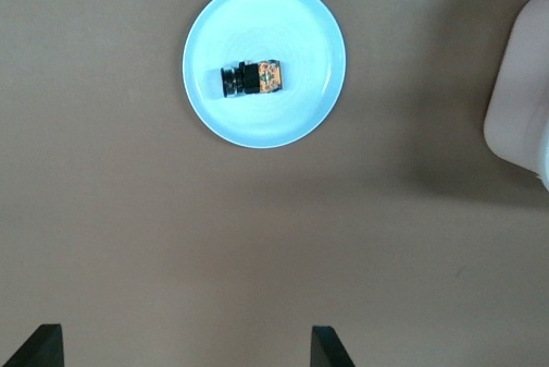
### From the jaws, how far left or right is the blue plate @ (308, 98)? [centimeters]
12.3 to the right

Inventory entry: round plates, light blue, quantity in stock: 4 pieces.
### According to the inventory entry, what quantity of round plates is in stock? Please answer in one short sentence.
There are 4 pieces in stock.

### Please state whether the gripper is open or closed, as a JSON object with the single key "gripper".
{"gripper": "open"}

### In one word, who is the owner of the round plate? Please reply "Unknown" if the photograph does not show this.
Unknown

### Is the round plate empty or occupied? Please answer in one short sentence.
The plate is occupied.

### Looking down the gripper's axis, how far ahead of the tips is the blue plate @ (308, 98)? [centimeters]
35.2

